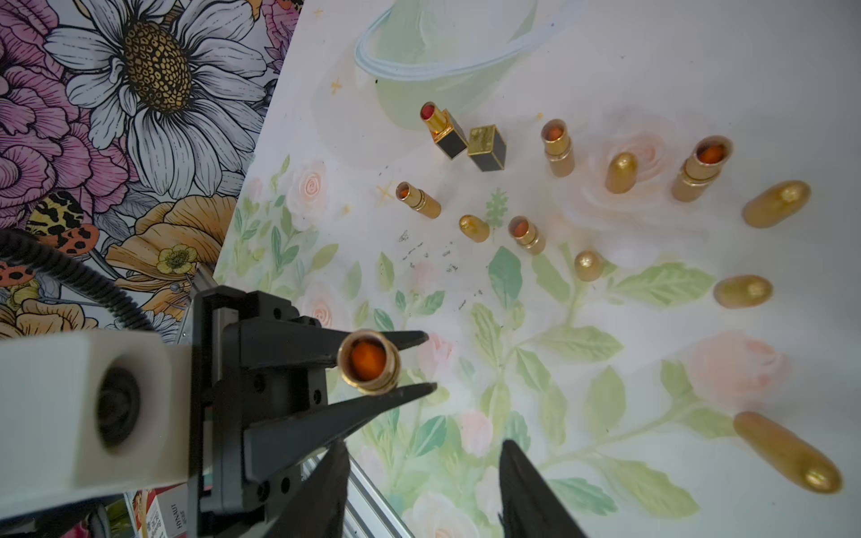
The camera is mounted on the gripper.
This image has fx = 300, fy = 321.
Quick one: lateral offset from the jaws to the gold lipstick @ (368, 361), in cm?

2 cm left

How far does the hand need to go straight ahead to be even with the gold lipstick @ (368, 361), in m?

approx. 0.04 m

